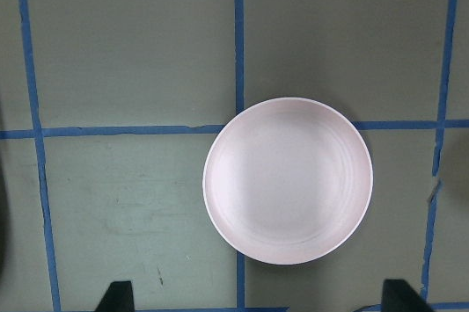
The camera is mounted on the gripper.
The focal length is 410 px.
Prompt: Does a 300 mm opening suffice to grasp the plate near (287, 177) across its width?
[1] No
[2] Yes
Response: 2

